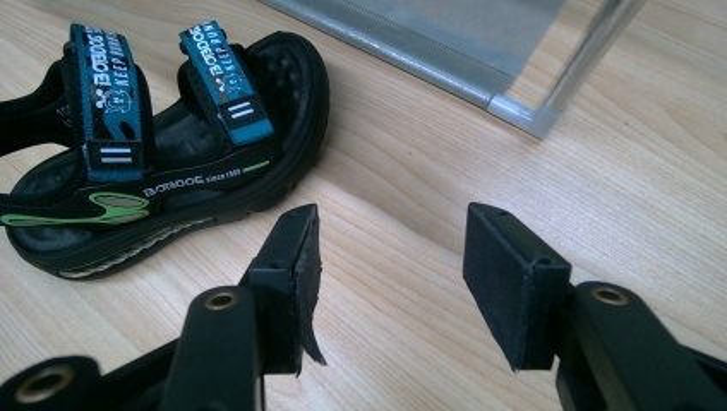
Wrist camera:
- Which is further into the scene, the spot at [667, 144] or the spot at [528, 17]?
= spot at [528, 17]
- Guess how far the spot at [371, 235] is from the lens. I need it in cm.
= 20.3
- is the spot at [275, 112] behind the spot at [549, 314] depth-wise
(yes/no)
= yes
